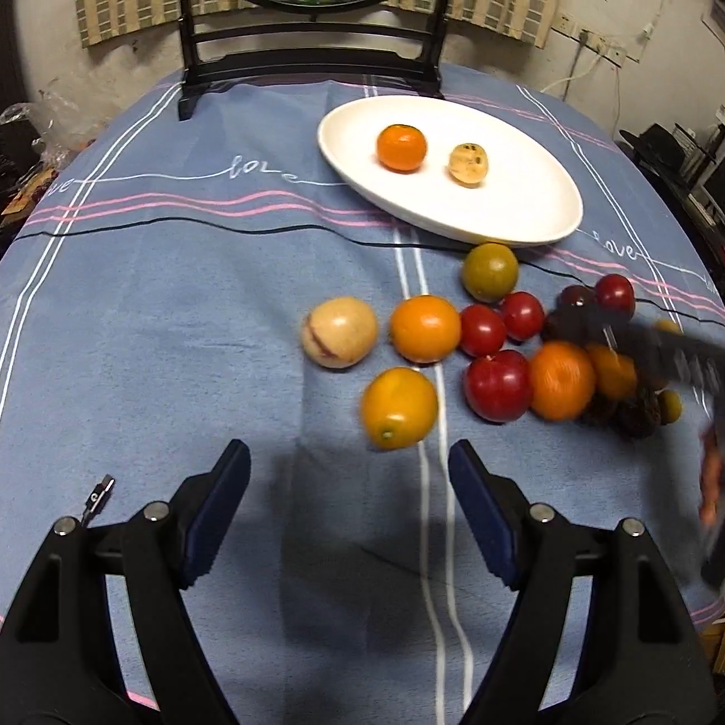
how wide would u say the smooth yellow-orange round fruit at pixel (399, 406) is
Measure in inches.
around 1.5 in

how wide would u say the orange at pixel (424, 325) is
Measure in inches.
around 1.5 in

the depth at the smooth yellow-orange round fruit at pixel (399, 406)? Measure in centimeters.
around 14.9 cm

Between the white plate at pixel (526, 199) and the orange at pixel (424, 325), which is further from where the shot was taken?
the white plate

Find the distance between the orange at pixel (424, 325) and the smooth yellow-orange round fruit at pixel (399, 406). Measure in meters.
around 0.048 m

